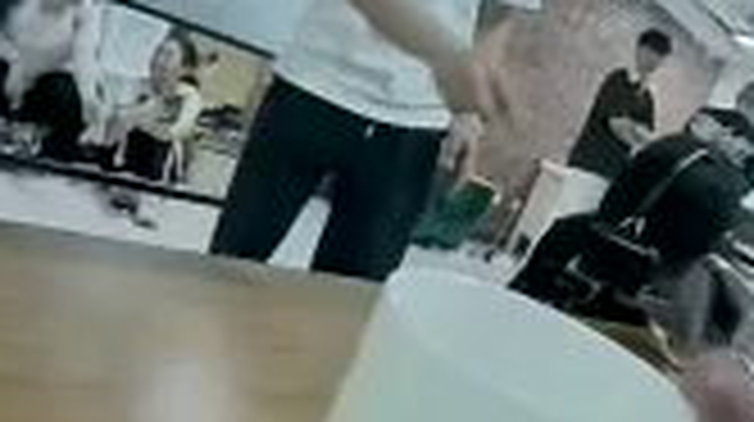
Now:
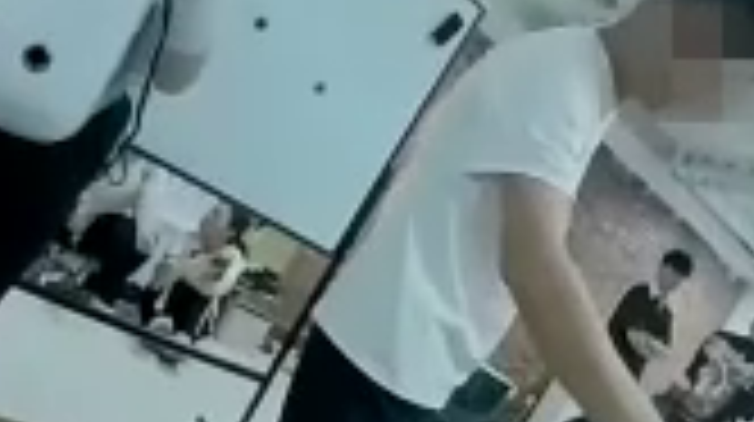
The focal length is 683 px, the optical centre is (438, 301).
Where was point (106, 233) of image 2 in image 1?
[49, 95]
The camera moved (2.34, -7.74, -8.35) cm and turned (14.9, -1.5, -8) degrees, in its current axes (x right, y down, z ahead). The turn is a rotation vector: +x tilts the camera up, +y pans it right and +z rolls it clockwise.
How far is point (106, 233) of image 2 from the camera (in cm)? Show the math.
Same point in image 1: (49, 95)
Lens distortion: too large to triangulate
Depth ≈ 293.3 cm
